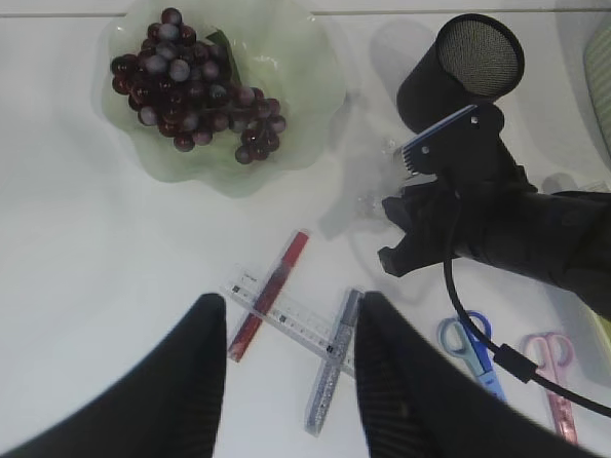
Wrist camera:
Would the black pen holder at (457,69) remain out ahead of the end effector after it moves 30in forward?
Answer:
No
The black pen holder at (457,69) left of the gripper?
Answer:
No
